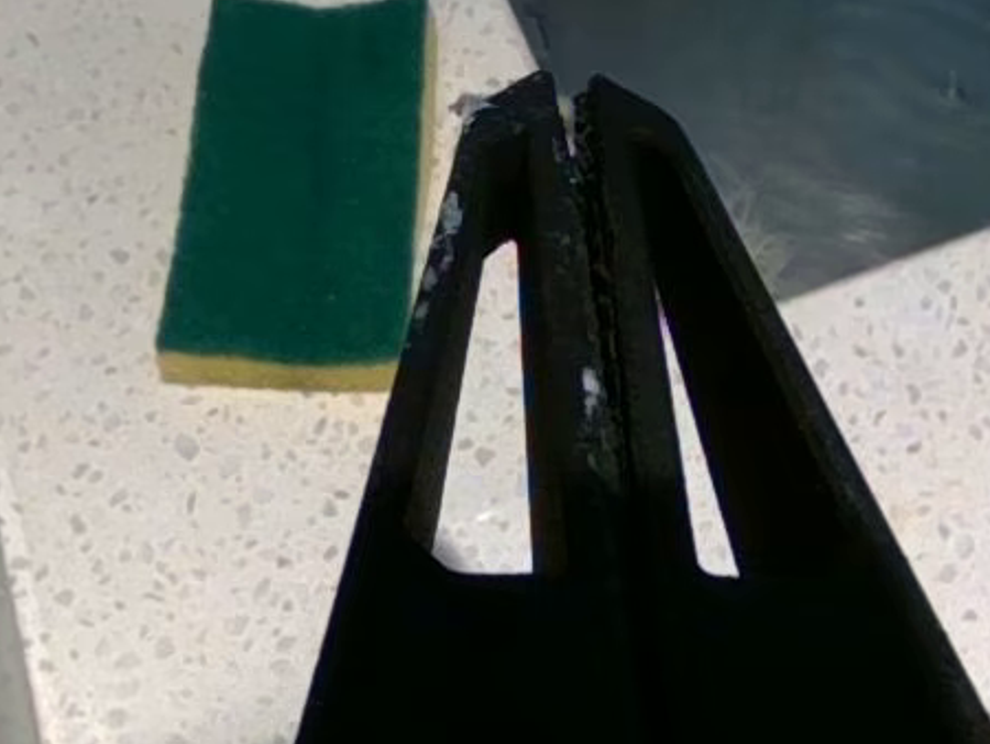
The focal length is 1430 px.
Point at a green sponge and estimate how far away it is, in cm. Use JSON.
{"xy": [304, 179], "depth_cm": 32.4}
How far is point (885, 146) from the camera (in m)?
0.616
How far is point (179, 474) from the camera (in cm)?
31.2
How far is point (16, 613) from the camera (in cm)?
29.6
